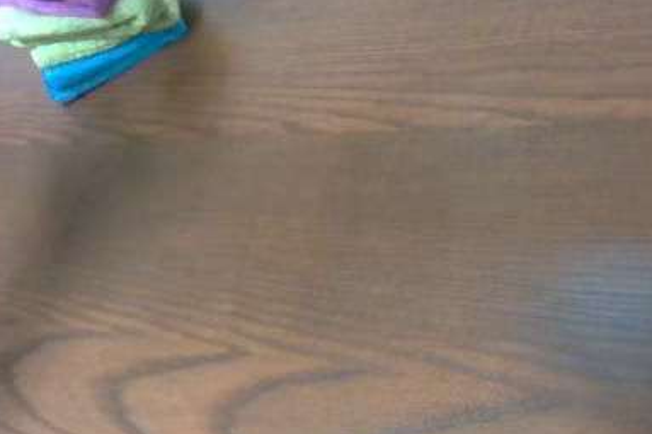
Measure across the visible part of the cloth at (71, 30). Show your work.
Real size ≈ 16.1 cm
Edges: (2, 40), (180, 17)
Apparent size = √((180 − 2)² + (40 − 17)²) = 179 px
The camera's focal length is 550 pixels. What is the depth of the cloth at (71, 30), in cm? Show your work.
Distance = focal length × real size ÷ apparent size = 550 × 16.1 ÷ 179 = 49.5 cm
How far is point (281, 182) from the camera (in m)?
0.41
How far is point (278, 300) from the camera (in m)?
0.36
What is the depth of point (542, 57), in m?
0.38
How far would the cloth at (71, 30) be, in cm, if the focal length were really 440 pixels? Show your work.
Distance = focal length × real size ÷ apparent size = 440 × 16.1 ÷ 179 = 39.6 cm
